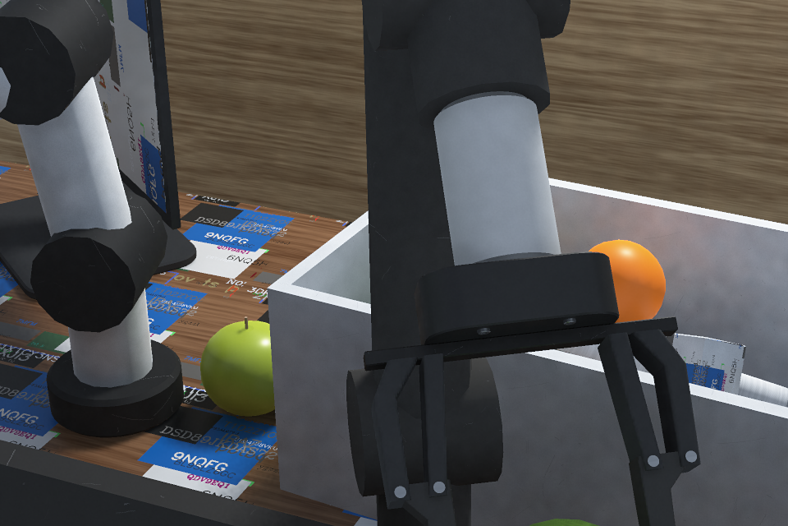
From the viewpoint, the surface at (282, 405) is farther than the surface at (778, 454) by approximately 188 mm.
Of the surface at (215, 342) and the surface at (460, 172), the one with the larger depth is the surface at (215, 342).
The 3D distance between the surface at (90, 42) and the surface at (233, 70) comes to 830 mm.
Measured from the camera, the surface at (588, 408) is 997 mm away.
Taking the surface at (90, 42) as the reference, the surface at (233, 70) is farther away by 826 mm.
Measured point to point, the surface at (282, 405) and the surface at (460, 172) are 531 mm apart.
The surface at (588, 408) lies at a distance from the surface at (778, 454) of about 123 mm.
